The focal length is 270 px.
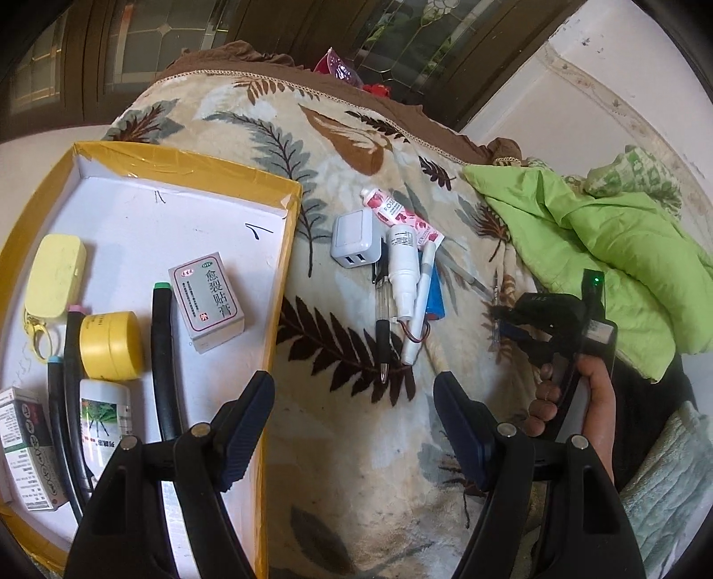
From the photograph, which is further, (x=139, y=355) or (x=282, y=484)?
(x=282, y=484)

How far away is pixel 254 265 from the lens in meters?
0.192

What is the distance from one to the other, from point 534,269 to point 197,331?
0.457 m

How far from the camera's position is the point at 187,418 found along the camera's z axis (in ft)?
0.431

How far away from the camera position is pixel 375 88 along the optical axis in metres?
0.497

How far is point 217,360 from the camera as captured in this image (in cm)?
15.5

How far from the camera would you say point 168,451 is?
0.062 metres

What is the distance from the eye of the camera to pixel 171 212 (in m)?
0.174

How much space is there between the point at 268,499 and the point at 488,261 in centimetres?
38.9

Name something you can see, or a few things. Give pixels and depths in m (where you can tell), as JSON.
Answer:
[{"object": "green quilt", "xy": [602, 240]}, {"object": "black pen", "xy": [383, 329], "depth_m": 0.225}, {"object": "medicine box", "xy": [206, 301], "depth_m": 0.134}, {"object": "yellow case", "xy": [55, 275]}, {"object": "white spray bottle", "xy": [403, 267], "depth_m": 0.240}, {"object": "white charger", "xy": [354, 238], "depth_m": 0.220}]

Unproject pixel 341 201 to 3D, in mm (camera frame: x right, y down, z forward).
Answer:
(-13, -101, 270)

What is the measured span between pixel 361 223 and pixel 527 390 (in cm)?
30.4

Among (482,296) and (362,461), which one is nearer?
(362,461)

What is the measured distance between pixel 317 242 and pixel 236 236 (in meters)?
0.074

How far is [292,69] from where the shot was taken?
37.0cm

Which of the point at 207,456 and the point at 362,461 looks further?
the point at 362,461

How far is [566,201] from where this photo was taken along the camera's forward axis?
1.156 ft

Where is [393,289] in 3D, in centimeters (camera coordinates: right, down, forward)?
(3.4, -1.0, 23.9)
